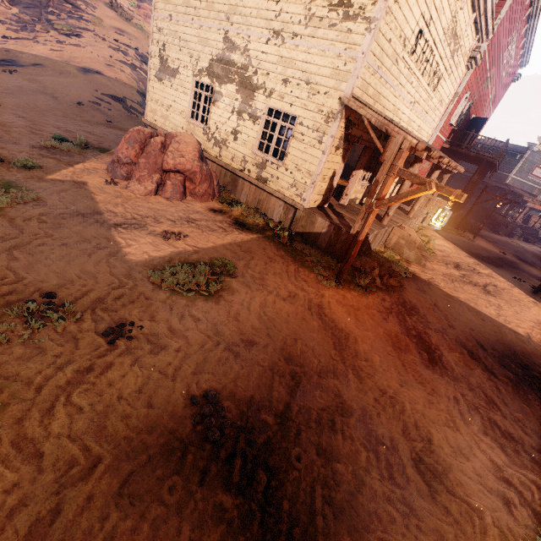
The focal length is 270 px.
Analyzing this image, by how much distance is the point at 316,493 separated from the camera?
293 cm

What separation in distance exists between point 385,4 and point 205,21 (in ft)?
21.4

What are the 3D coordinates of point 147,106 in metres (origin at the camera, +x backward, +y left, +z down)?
(-12.84, 5.84, -7.77)

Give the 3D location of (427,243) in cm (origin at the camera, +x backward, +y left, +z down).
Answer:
(-1334, -773, -135)

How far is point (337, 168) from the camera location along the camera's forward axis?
8.84 m

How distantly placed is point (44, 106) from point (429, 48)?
16475 millimetres

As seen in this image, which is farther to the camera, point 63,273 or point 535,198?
point 535,198

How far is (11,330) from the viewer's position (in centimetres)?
341

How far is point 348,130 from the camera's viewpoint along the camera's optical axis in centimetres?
806

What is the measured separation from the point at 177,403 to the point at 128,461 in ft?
2.36

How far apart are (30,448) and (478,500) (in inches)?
200

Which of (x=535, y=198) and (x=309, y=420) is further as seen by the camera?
(x=535, y=198)

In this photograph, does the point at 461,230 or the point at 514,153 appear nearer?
the point at 461,230

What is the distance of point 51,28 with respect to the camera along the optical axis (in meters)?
19.9

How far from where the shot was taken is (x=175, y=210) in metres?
7.97

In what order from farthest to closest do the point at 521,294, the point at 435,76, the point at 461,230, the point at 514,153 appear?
the point at 514,153 → the point at 461,230 → the point at 521,294 → the point at 435,76

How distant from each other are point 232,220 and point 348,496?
7.31 m

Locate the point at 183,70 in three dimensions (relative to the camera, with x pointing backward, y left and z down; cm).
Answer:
(-1079, 346, -797)

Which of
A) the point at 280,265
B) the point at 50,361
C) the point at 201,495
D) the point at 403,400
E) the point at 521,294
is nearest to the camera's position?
the point at 201,495

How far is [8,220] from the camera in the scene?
5223mm

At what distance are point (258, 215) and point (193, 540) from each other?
8.39m

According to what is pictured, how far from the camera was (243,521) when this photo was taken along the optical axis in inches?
101

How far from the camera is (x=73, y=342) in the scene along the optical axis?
354 cm
